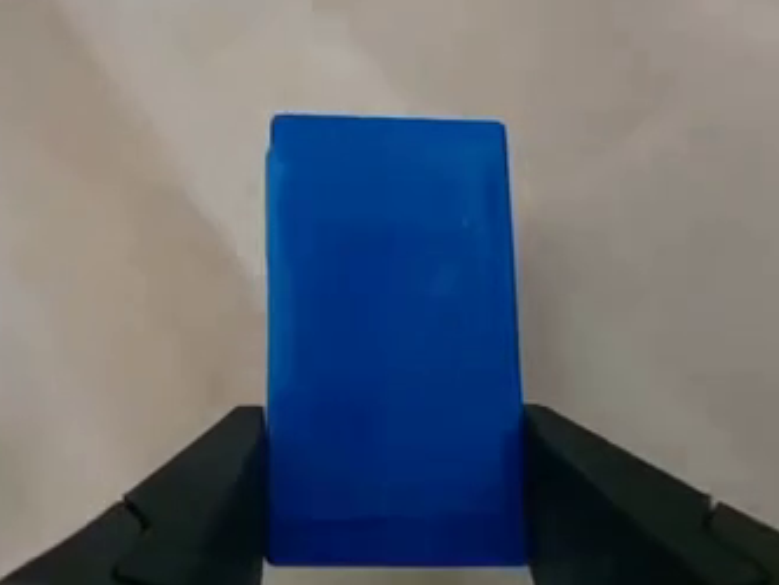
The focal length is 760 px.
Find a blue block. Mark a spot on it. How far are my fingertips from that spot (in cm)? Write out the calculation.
Where the fingertips would meet: pixel (393, 433), depth ≈ 10.9 cm
Blue block: pixel (393, 405), depth ≈ 10.1 cm
Forward = object depth - fingertip depth = 10.1 - 10.9 = -0.8 cm
Right of the fingertips ≈ -0.1 cm
Down from the fingertips ≈ -0.5 cm
Distance = sqrt(forward^2 + right^2 + down^2) = sqrt((-0.8)^2 + (-0.1)^2 + (-0.5)^2) = 0.9 cm
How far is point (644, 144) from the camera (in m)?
0.133
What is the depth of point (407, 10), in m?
0.162
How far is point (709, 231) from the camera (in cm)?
12.5
